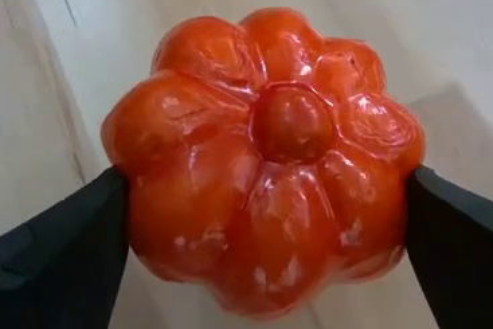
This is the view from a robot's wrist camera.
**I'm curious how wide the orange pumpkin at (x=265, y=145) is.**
Approx. 2.7 inches

